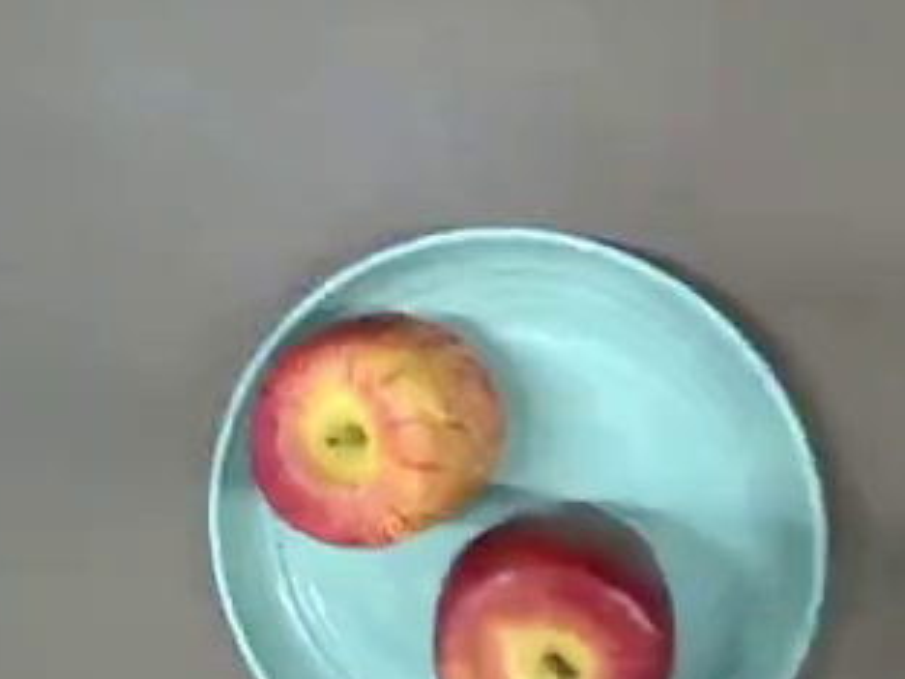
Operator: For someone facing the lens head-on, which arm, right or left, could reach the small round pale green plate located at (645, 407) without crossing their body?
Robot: left
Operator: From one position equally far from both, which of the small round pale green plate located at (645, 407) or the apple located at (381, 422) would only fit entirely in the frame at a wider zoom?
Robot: the small round pale green plate
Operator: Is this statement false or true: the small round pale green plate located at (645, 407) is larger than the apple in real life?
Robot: true
